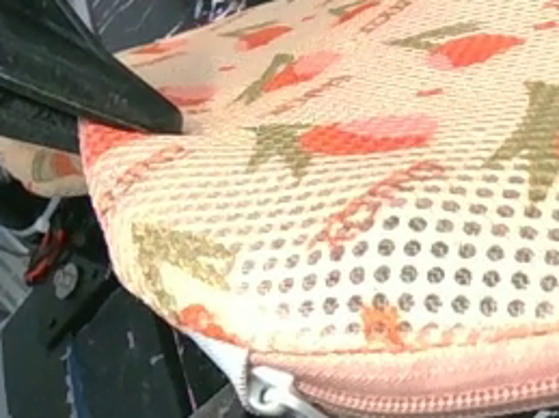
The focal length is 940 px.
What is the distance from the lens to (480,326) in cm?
11.8

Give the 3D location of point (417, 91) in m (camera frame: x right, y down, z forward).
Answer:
(0.025, -0.021, 0.171)

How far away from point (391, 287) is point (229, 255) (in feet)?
0.085

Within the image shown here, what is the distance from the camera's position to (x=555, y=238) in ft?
0.400

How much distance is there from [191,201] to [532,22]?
8.1 centimetres

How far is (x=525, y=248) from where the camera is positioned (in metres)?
0.122

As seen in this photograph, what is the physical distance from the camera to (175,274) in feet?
0.458

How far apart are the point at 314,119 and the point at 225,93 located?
0.038m

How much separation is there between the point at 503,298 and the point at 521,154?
28mm

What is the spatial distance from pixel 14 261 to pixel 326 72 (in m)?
0.423

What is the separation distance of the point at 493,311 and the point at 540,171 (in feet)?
0.080

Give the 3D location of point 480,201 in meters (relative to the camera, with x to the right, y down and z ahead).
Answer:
(0.028, -0.001, 0.129)

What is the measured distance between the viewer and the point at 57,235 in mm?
539

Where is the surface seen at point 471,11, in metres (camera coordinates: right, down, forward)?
(0.042, -0.043, 0.204)

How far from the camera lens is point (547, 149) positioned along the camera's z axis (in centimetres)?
13.6

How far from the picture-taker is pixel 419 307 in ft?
0.397

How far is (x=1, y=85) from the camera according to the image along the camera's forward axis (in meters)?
0.185

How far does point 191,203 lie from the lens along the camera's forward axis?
152mm
